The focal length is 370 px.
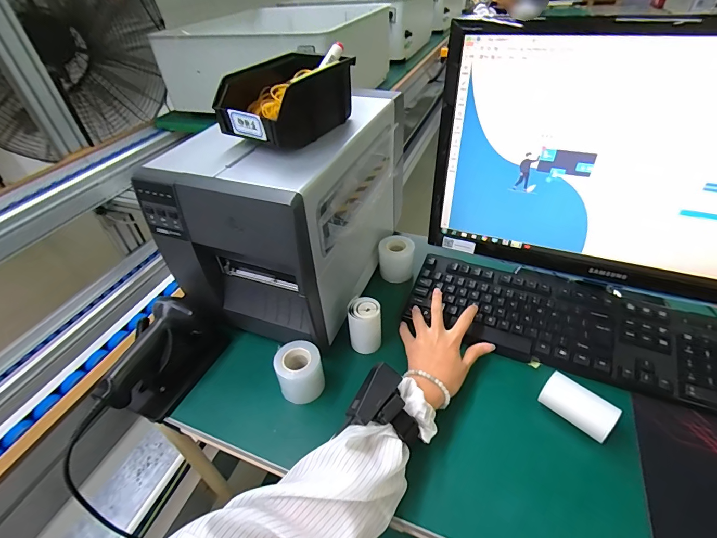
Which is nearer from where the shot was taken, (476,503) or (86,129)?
(476,503)

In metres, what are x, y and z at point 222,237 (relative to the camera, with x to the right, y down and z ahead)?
(-0.174, -0.040, 0.470)

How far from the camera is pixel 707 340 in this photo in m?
0.48

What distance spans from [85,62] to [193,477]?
147.7 centimetres

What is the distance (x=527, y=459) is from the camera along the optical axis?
42.7 cm

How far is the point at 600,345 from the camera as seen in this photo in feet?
1.64

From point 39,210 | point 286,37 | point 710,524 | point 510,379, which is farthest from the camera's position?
point 286,37

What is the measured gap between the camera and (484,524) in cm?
38.3

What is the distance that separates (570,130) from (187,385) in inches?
23.62

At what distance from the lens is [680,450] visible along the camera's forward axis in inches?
16.47

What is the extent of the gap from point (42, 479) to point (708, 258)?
2.728 feet

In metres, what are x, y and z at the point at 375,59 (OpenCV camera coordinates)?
(0.061, -0.756, 1.323)

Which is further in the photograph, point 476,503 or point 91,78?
point 91,78

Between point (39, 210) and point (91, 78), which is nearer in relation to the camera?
point (39, 210)

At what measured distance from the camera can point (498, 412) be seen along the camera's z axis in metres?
0.47

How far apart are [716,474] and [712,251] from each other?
252 millimetres

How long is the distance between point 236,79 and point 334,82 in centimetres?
12.2

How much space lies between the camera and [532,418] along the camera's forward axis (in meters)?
0.46

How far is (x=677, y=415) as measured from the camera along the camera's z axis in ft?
1.47

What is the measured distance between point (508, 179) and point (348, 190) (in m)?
0.22

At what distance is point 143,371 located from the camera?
1.531ft

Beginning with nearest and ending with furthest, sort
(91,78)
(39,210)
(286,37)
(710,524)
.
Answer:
(710,524) < (39,210) < (286,37) < (91,78)

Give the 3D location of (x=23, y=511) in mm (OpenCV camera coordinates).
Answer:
(-376, 272, 412)
